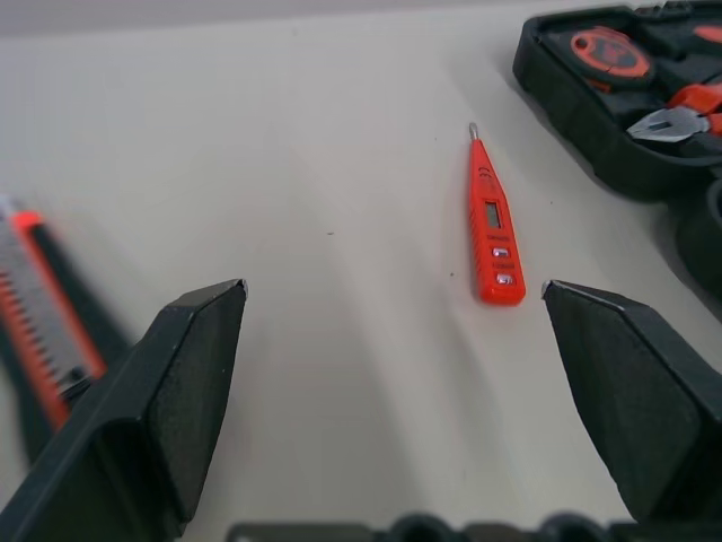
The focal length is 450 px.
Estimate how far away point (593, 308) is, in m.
0.082
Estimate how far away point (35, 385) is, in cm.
12.6
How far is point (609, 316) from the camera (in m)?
0.077
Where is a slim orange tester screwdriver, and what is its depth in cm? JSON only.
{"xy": [493, 232], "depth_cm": 18.2}
